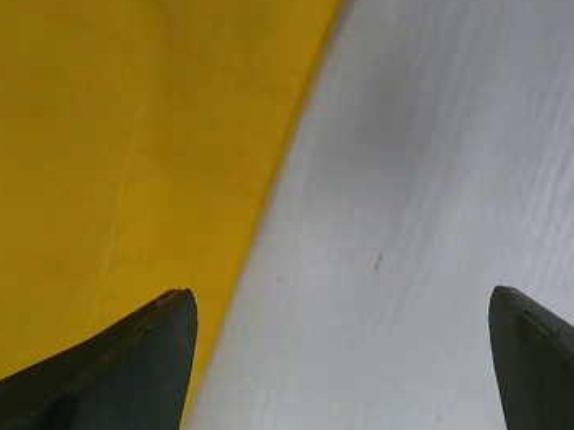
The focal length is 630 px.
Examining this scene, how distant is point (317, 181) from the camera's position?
0.621ft

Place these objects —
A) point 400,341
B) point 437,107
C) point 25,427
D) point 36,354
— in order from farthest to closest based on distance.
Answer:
point 36,354
point 400,341
point 437,107
point 25,427

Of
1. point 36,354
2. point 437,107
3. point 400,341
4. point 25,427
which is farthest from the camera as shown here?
point 36,354

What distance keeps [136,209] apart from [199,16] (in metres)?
0.063

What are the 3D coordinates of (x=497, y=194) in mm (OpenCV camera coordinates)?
(62, -6, 182)

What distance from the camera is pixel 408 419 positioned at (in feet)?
0.729

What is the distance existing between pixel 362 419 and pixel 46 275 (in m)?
0.120

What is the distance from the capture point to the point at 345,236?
0.196 meters

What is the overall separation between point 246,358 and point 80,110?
9.8 cm

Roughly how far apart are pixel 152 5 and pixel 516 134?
0.106m

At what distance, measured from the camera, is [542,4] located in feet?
0.521

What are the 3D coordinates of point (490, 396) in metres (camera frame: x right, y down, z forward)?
(0.071, 0.063, 0.213)

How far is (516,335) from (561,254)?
7.7 cm

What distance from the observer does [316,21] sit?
16.9 centimetres

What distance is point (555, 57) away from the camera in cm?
16.3

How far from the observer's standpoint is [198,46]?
0.578 ft

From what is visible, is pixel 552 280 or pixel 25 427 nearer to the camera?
pixel 25 427

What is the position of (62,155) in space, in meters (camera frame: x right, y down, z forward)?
(-0.068, -0.018, 0.197)

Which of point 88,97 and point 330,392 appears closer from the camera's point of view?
point 88,97

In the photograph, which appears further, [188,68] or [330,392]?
[330,392]

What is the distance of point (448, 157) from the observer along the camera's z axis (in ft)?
0.589

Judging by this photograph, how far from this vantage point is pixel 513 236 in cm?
18.7

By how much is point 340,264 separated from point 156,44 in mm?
85
